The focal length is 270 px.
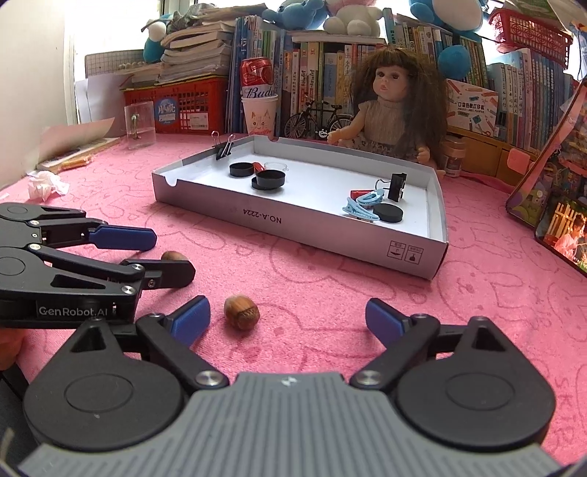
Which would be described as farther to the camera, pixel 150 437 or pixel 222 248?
pixel 222 248

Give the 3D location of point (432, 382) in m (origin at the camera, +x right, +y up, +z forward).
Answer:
(0.033, -0.034, 0.050)

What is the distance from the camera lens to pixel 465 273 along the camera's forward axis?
204mm

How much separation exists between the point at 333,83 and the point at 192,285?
0.540 meters

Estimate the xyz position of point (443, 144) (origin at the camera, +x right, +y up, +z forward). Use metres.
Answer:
(0.265, 0.154, 0.402)

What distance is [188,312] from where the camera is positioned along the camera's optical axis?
0.109 meters

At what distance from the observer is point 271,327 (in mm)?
158

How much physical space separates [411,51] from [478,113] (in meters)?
0.188

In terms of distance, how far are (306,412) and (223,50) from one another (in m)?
0.668

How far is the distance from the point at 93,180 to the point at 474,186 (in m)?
0.666

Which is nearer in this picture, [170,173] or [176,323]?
[176,323]

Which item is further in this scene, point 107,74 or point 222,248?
point 107,74

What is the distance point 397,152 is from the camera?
0.435m

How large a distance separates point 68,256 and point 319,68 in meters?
0.591

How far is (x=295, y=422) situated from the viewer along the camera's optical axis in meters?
0.043

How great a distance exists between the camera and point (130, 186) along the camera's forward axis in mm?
332

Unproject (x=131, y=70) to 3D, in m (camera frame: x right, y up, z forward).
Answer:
(-0.442, 0.455, 0.566)

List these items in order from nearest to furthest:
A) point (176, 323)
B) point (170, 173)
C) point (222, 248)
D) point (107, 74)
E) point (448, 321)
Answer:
1. point (176, 323)
2. point (448, 321)
3. point (222, 248)
4. point (170, 173)
5. point (107, 74)

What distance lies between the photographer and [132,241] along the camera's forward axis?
0.624ft

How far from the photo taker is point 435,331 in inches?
3.03

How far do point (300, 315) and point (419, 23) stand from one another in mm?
631

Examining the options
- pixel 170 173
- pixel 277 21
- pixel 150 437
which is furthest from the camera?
pixel 277 21

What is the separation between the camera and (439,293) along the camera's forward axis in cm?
18.4
